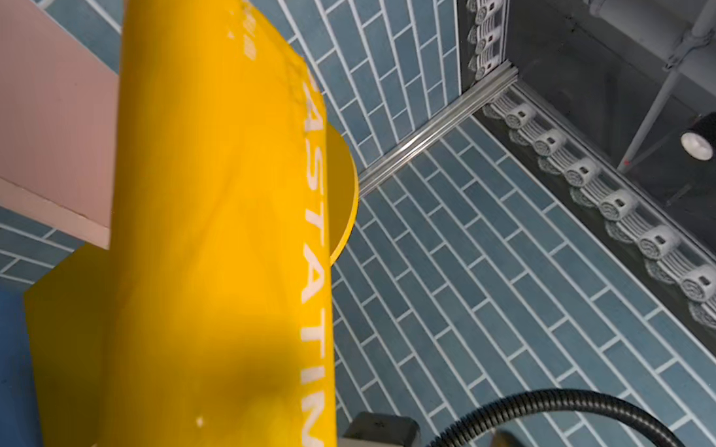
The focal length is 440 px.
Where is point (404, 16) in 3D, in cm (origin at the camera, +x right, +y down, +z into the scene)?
(6.7, -29.2, 65.8)

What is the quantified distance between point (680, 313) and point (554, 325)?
17.7cm

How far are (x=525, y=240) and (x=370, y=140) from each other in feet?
1.102

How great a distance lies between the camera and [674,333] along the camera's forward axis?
0.745 meters

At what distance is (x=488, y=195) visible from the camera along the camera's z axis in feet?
2.919

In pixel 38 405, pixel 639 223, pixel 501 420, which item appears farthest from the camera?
pixel 639 223

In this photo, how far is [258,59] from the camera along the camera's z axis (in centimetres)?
10.0

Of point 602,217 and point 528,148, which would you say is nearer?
point 602,217

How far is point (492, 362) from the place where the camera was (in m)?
0.803

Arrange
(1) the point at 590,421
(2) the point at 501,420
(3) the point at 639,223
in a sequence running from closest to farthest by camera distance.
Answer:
(2) the point at 501,420 < (1) the point at 590,421 < (3) the point at 639,223

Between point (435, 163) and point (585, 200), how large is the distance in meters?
0.278

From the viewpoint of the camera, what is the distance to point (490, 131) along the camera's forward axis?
0.929 metres

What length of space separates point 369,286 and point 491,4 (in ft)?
1.737

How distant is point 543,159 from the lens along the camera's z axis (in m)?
0.880

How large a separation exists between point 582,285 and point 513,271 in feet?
0.352

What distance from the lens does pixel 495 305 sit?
82.7 cm

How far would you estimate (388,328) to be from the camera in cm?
86.8

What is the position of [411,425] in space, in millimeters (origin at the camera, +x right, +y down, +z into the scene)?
(20, 75, 185)

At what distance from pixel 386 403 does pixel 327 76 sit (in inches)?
21.63

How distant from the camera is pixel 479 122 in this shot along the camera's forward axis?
3.093 feet

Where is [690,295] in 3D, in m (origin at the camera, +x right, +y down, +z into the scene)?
(0.512, 0.102, 0.752)

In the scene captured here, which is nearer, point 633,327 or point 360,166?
point 633,327

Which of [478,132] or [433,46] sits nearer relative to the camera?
[433,46]
